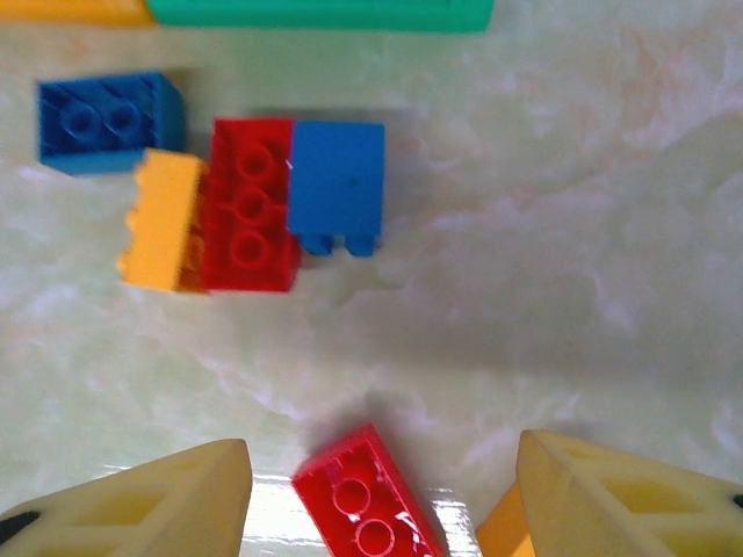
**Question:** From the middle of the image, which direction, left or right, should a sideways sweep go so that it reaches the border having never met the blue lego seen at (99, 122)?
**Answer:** right

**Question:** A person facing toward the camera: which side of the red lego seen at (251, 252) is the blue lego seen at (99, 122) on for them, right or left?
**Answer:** right

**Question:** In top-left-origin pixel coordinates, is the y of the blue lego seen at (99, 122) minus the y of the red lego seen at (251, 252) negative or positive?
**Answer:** negative

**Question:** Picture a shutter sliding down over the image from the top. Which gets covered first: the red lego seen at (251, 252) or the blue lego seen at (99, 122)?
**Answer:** the blue lego

